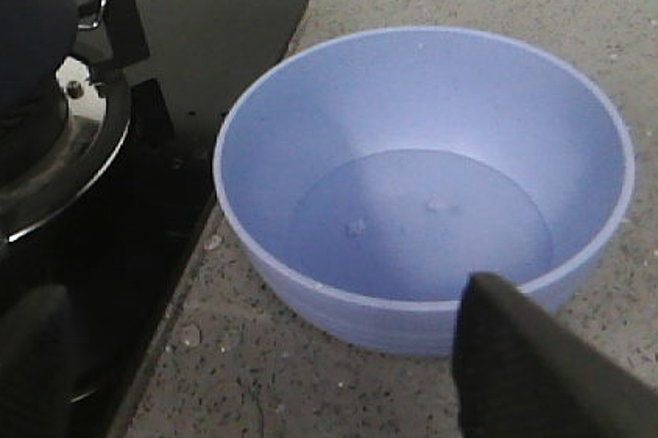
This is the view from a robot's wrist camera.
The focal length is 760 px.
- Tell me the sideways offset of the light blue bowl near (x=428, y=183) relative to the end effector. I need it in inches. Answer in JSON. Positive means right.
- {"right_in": 2.9}
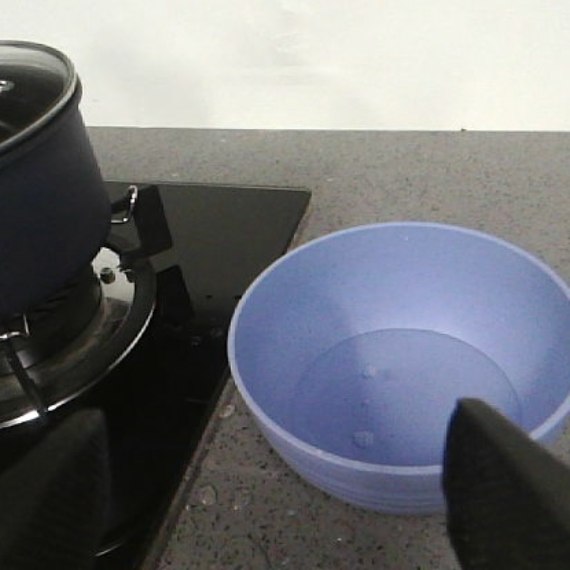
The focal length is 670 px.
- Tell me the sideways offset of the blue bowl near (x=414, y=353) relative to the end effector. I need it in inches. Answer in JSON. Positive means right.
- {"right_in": 2.8}
